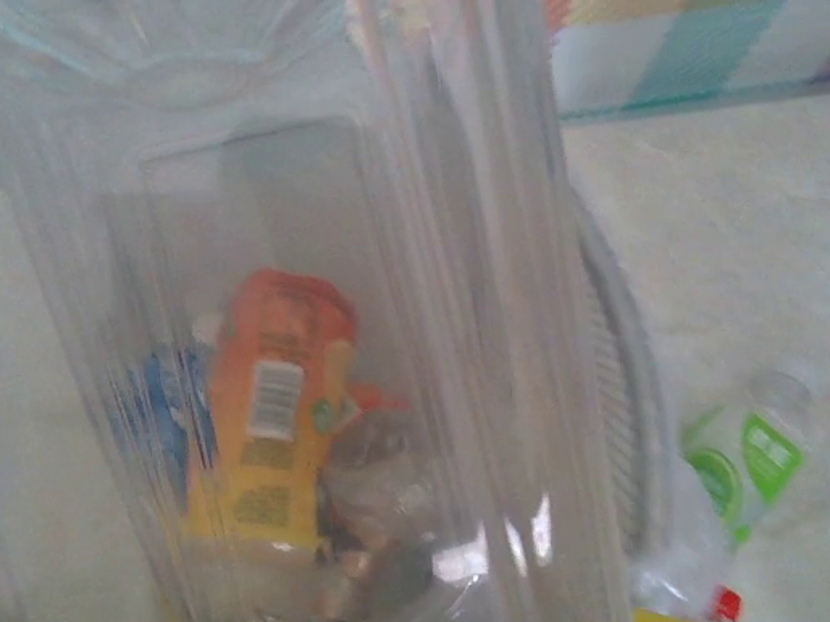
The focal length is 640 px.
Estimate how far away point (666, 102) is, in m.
0.533
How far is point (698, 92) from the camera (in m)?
0.537
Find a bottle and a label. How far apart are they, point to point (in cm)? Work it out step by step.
Bottle: pixel (745, 448), depth ≈ 37.8 cm
Label: pixel (774, 459), depth ≈ 37.7 cm
Offset in the image plane ≈ 1.8 cm
Depth offset = 37.8 - 37.7 = 0.1 cm
Distance = sqrt(offset in the image plane^2 + depth offset^2) = sqrt(1.8^2 + 0.1^2) = 1.8 cm
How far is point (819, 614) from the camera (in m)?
0.407
